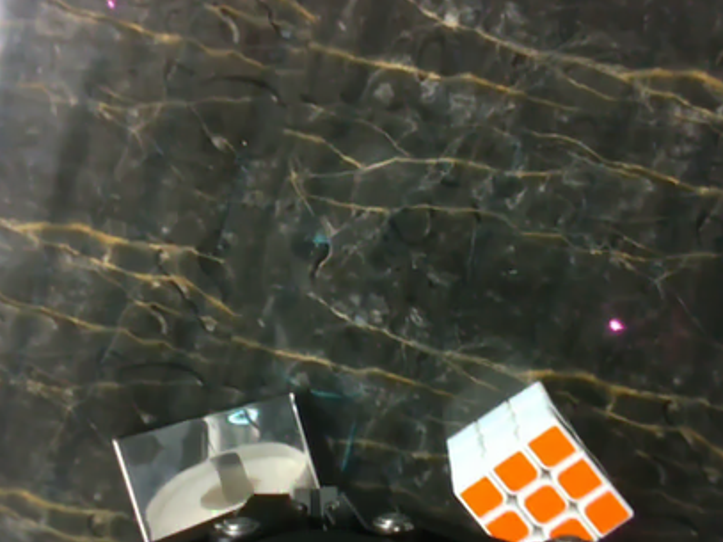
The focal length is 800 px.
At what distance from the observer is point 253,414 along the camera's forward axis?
0.401m

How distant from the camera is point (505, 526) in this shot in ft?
1.156

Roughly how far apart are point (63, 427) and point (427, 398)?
189 millimetres

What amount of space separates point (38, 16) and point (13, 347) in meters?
0.164

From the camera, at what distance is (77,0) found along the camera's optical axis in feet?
1.234

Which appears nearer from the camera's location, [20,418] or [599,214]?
[599,214]

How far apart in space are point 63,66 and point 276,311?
0.510ft

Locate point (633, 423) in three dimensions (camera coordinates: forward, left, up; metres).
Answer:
(0.399, -0.133, -0.075)

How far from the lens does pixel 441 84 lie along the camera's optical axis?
37.6 cm

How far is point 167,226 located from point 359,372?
0.392ft

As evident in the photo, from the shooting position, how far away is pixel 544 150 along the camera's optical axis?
379mm

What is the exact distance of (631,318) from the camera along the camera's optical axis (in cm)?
39.0

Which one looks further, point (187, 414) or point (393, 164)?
point (187, 414)

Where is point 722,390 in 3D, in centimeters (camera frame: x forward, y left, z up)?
(39.4, -17.3, -5.7)

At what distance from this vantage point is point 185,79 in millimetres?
380

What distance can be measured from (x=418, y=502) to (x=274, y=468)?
0.248 feet

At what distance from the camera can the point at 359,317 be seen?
1.299 feet

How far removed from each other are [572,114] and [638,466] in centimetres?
17.5

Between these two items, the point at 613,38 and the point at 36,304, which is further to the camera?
the point at 36,304

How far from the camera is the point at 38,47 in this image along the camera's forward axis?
380mm

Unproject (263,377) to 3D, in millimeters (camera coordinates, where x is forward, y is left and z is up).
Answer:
(403, 49, -54)
